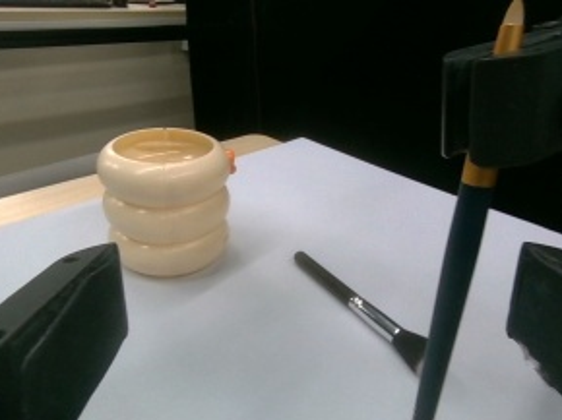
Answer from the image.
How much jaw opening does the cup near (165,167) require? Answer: It's about 0.099 m across.
